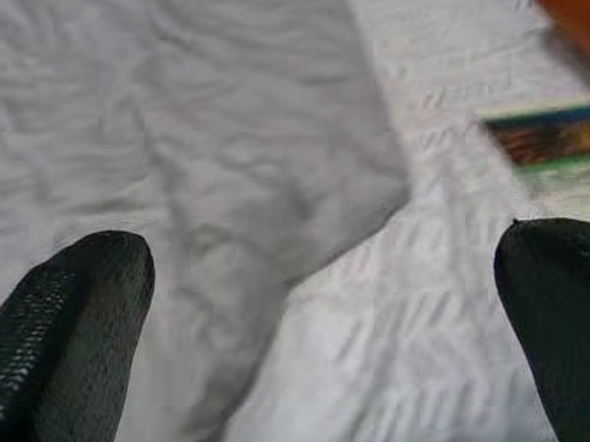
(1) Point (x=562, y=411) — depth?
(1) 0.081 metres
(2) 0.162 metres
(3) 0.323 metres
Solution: 1
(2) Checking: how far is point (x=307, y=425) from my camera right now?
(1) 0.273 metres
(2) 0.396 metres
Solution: 2
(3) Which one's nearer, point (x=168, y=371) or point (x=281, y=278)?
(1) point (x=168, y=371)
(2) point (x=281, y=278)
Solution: 1
